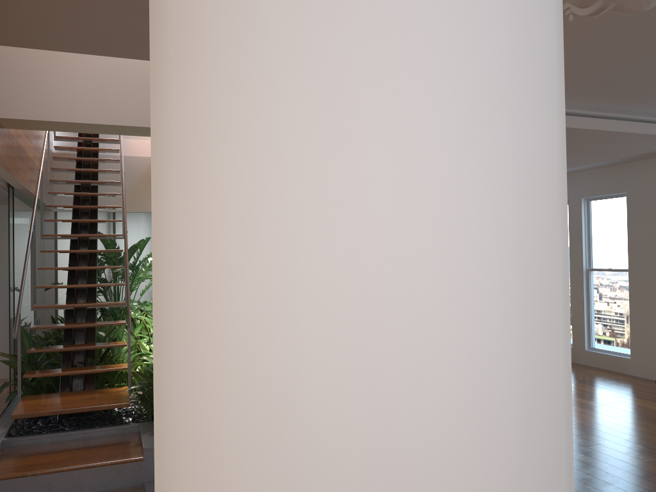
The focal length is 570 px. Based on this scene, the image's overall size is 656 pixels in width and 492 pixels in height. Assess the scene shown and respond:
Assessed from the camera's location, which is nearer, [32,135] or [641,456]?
[641,456]

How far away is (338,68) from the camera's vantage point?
12.5 inches

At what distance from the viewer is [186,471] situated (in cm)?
36

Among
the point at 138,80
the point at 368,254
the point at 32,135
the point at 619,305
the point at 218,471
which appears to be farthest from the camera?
the point at 619,305

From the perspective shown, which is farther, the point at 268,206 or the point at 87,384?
the point at 87,384

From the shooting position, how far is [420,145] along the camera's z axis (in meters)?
0.32

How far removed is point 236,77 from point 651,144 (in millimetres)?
5615

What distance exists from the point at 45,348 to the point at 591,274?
22.4 ft

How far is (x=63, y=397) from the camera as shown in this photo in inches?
171

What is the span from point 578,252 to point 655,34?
5.52 metres

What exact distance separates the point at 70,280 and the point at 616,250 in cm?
667

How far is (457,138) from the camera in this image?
33 cm

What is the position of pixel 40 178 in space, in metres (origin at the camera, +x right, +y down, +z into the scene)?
(-2.87, -0.67, 5.67)

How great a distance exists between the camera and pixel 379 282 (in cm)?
32

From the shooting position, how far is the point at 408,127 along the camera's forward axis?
1.04 ft

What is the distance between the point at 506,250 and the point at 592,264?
8.42 meters

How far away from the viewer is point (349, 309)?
1.03 feet

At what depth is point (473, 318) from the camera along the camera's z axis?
33cm

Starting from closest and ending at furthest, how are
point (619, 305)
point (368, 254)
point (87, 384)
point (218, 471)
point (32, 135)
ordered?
point (368, 254) → point (218, 471) → point (87, 384) → point (32, 135) → point (619, 305)

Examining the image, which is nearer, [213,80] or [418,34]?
[418,34]

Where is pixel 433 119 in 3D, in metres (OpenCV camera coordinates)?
(0.06, -0.07, 0.32)

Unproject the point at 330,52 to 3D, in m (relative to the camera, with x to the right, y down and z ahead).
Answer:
(0.00, -0.11, 0.32)

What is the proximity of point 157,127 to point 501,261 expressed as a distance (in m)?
0.25
